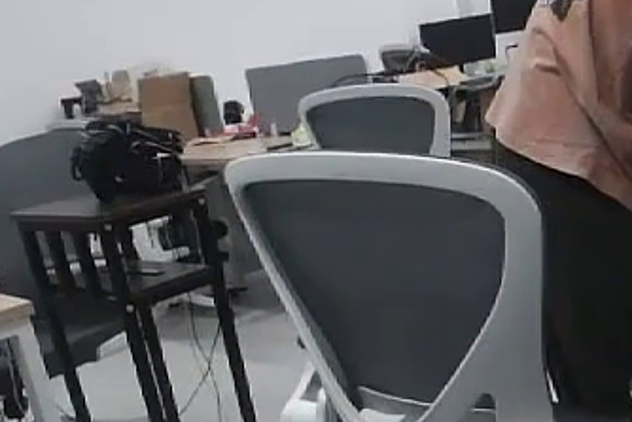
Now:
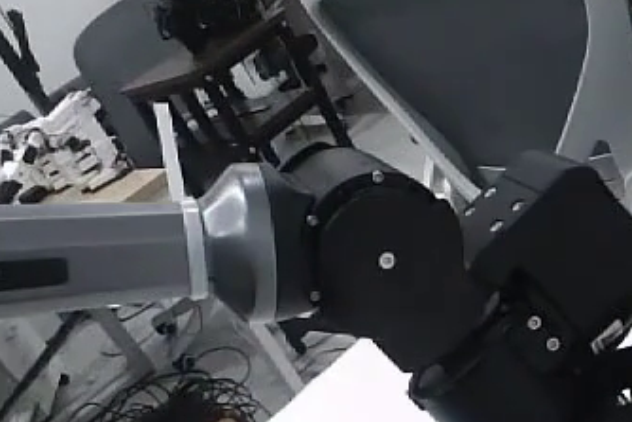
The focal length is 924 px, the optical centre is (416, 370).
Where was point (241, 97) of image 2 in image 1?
[135, 257]
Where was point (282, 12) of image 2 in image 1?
[203, 190]
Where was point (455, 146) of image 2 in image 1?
[341, 361]
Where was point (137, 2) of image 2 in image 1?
[59, 139]
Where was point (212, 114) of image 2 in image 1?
[100, 264]
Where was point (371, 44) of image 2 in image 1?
[285, 240]
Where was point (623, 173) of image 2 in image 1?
out of view
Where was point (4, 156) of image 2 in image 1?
out of view
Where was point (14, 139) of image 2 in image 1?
out of view
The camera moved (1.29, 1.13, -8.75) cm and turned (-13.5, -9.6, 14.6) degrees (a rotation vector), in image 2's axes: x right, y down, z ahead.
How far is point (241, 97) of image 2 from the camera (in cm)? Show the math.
Match in image 1: (135, 257)
Lens distortion: small
Without the rotation = (135, 257) rotated by (13.5, 9.6, -14.6) degrees = (240, 94)
Disparity in y = 94 - 97 = -3 px, too small to triangulate
Depth by eye: about 218.0 cm
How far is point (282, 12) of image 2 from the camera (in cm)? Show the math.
Match in image 1: (203, 190)
Lens distortion: small
Without the rotation = (203, 190) rotated by (13.5, 9.6, -14.6) degrees = (283, 4)
Disparity in y = 4 - 12 = -8 px, too small to triangulate
Depth by eye: about 207.7 cm
